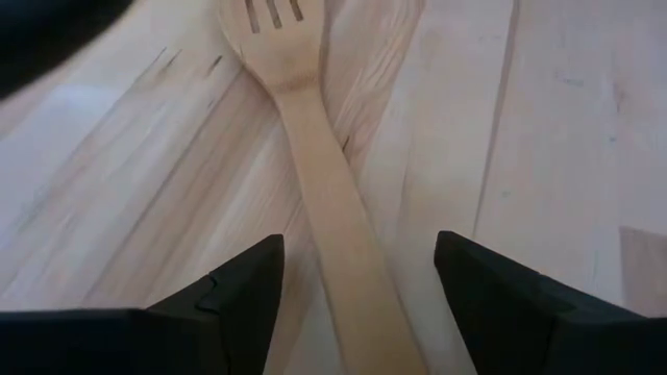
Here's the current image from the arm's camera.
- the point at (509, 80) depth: 13.9 cm
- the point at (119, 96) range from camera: 16.0 cm
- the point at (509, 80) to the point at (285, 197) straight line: 10.4 cm
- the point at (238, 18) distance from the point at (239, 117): 6.5 cm
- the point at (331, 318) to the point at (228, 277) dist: 4.0 cm
